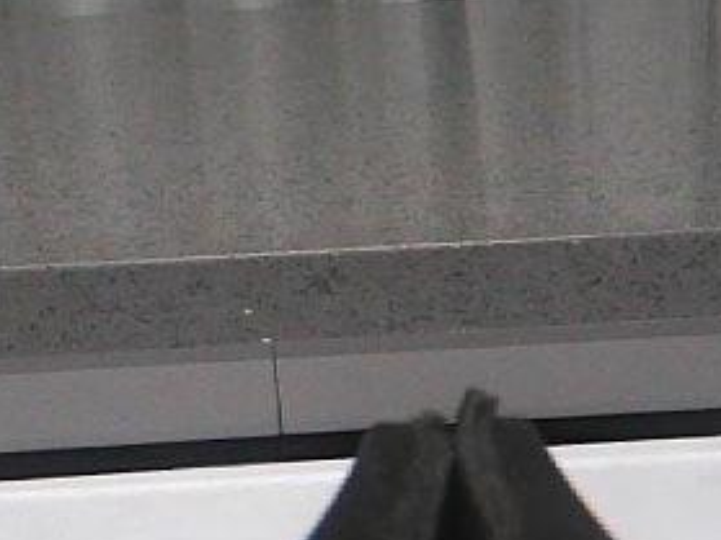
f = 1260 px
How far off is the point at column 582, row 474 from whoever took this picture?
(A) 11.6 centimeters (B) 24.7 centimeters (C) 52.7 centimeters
C
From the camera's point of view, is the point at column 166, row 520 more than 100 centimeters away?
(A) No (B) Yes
A
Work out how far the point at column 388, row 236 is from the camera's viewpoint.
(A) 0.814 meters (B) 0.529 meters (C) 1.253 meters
B
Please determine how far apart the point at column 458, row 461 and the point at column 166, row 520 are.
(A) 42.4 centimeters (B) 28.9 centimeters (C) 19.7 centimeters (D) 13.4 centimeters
A
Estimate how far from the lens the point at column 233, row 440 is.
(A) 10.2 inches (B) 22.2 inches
B
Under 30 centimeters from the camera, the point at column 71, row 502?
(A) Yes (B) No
B
